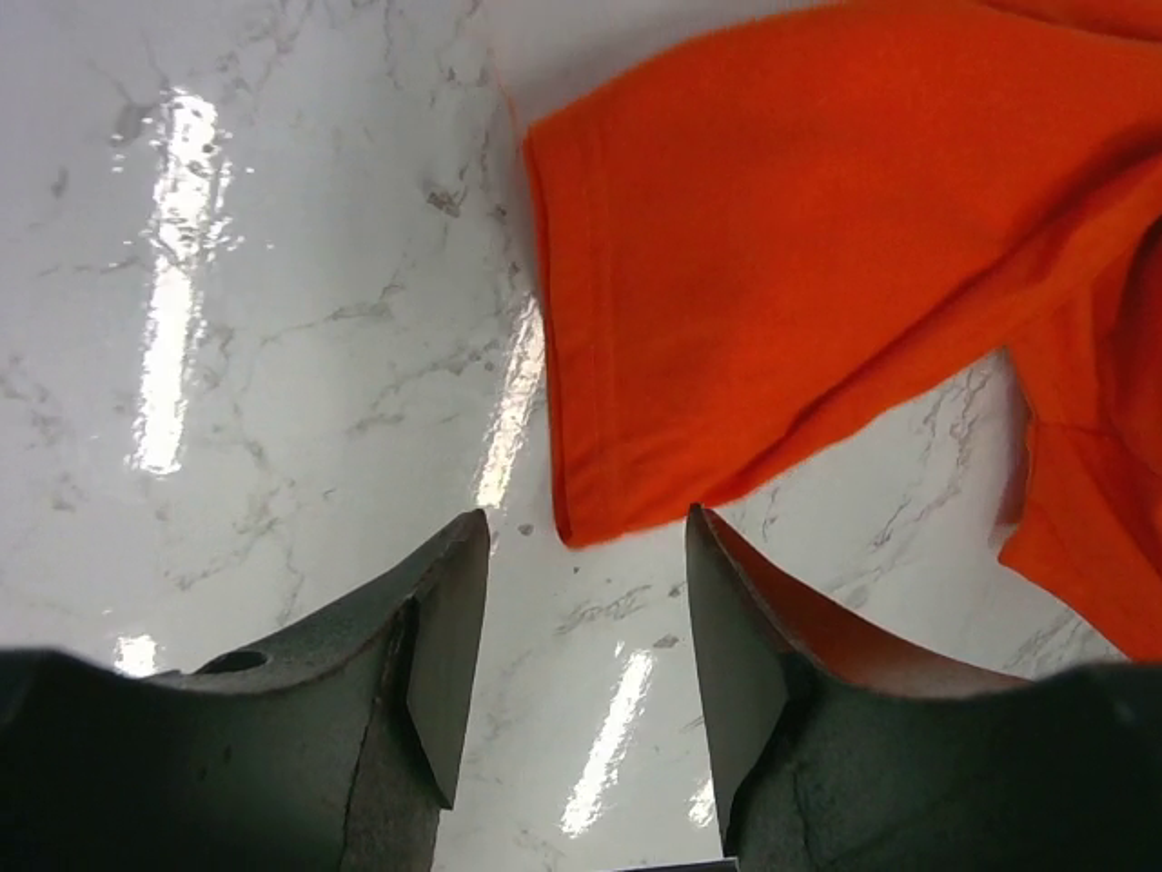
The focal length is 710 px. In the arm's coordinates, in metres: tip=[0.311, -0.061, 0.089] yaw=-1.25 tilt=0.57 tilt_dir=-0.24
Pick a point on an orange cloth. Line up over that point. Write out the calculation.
Orange cloth: pixel (817, 208)
Going straight down, the gripper lands at: (499, 400)
Offset right in the image ≈ 0.100 m
Offset up in the image ≈ 0.054 m
Image right, in the arm's axes = (cos(yaw), sin(yaw)) = (cos(-1.25), sin(-1.25)) = (0.315, -0.949)
Image up, in the arm's axes = (-sin(yaw), cos(yaw)) = (0.949, 0.315)
Move = offset right · image right + offset up · image up = 0.100 · (0.315, -0.949) + 0.054 · (0.949, 0.315) = (0.083, -0.078) m
New position = tip + move = (0.311, -0.061) + (0.083, -0.078) = (0.394, -0.139) m
Length of the move = √(0.083² + (-0.078)²) = 0.114 m
Lined up already (within 0.02 m)? 0.114 ≥ 0.02, so no
